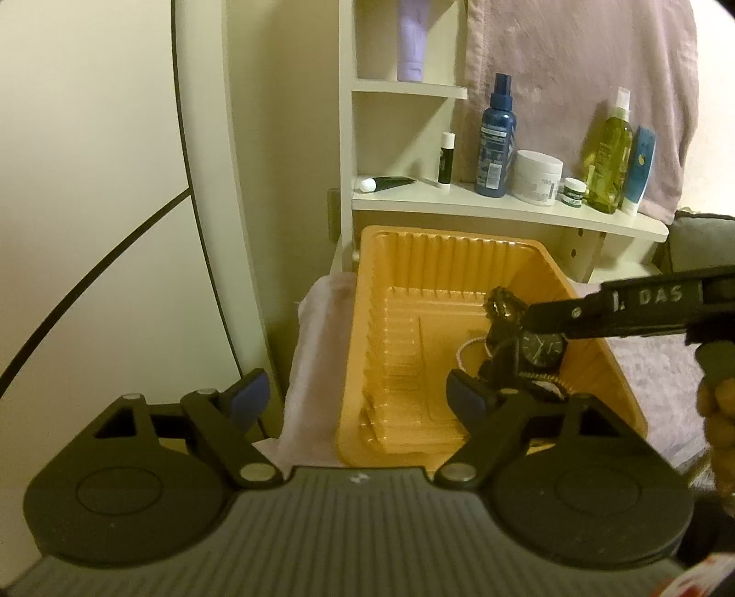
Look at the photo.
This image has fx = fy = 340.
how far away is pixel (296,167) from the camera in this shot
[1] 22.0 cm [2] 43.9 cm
[2]
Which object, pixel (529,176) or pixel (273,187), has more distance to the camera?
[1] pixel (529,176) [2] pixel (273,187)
[2]
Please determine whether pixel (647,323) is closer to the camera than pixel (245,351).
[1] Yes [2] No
[1]
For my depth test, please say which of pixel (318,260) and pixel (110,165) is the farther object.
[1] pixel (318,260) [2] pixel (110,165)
[1]
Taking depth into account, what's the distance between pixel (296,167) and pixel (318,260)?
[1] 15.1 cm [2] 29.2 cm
[1]
